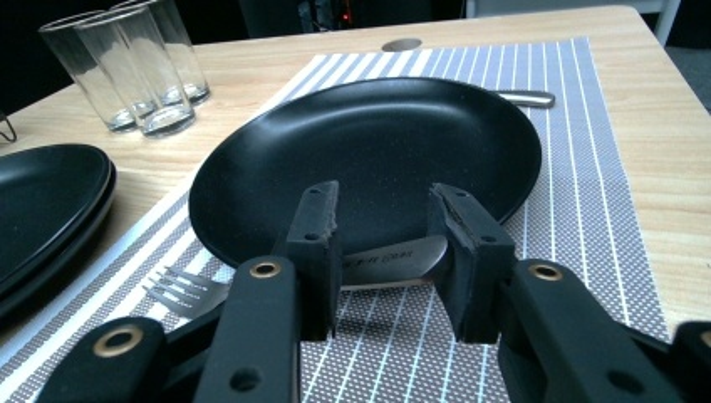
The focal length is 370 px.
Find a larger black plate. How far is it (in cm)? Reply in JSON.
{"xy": [388, 135], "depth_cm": 27.1}
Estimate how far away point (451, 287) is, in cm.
8.6
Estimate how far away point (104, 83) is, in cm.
36.0
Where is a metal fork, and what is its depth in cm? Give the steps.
Position in the image: (198, 293)
Edge pixels: (178, 313), (189, 274)
Apparent size = √((189 − 178)² + (313 − 274)²) = 41 px
True size ≈ 2.3 cm
Depth = focal length × true size / apparent size = 370 × 2.3 / 41 = 20.8 cm
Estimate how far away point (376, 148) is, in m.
0.260
